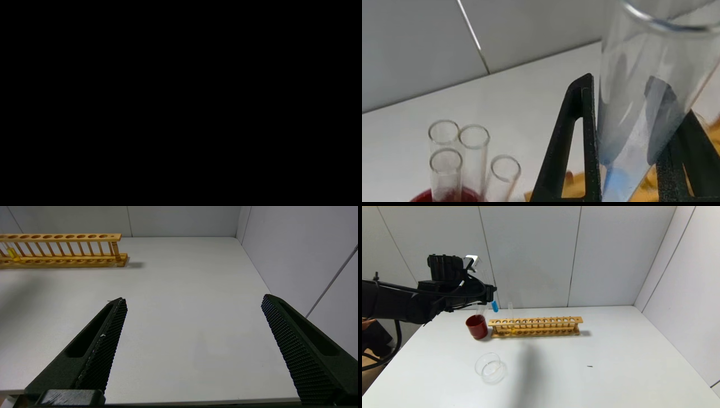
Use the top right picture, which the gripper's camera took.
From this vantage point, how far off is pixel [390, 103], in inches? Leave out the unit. 17.7
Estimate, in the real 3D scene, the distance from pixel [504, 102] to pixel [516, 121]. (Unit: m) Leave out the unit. 0.030
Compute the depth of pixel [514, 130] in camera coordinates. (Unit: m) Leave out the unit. 0.409
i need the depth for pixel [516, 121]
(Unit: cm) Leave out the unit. 41.4
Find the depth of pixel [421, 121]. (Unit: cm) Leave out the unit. 43.1
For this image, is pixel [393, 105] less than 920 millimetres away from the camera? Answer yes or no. yes
